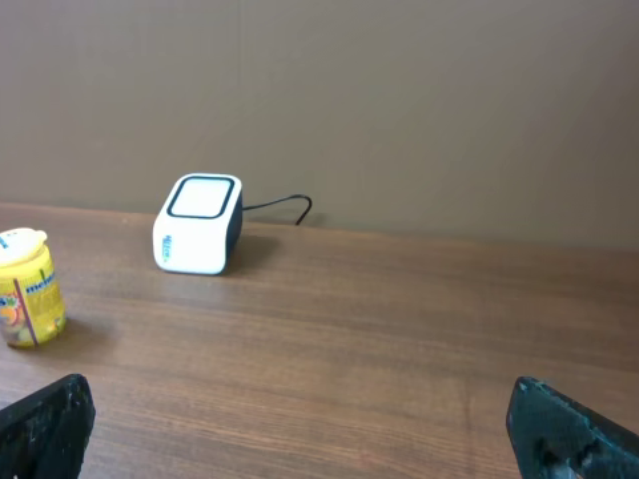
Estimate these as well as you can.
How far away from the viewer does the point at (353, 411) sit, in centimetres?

Approximately 33.5 cm.

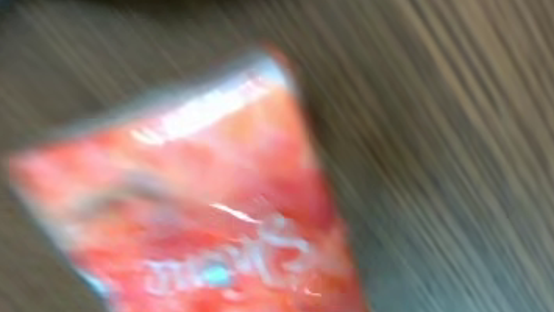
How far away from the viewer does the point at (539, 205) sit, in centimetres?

Approximately 12.6 cm.

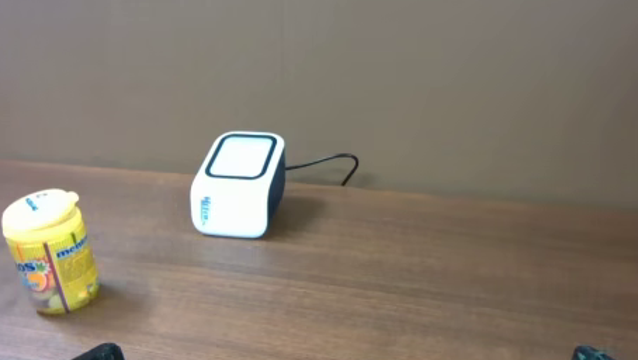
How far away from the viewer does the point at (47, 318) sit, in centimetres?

Approximately 40.4 cm.

